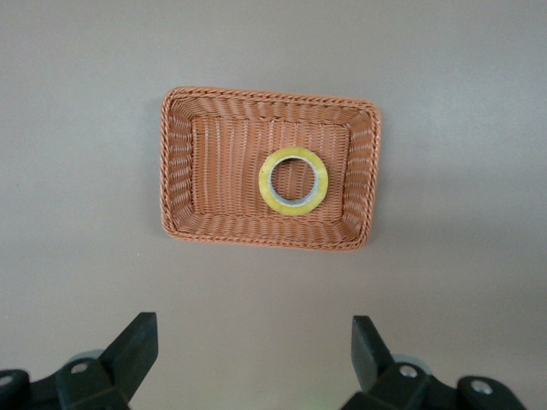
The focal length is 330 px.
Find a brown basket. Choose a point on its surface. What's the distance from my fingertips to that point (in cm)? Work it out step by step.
Where the fingertips would meet: pixel (255, 333), depth ≈ 16.4 cm
Brown basket: pixel (220, 132), depth ≈ 57.7 cm
Forward = object depth - fingertip depth = 57.7 - 16.4 = 41.3 cm
Right of the fingertips ≈ -8.6 cm
Down from the fingertips ≈ -19.4 cm
Total distance = √(forward² + right² + down²) = √(41.3² + (-8.6)² + (-19.4)²) = 46.4 cm
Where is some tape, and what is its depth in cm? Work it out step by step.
Pixel: (299, 207)
Opposite edges: (259, 181), (327, 181)
Span in the image = 327 - 259 = 68 px
True span ≈ 11.3 cm
Distance = focal length · true span / span in the image = 330 · 11.3 / 68 = 54.8 cm
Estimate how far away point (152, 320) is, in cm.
14.6
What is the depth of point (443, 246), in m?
0.614
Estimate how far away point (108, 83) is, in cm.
56.4
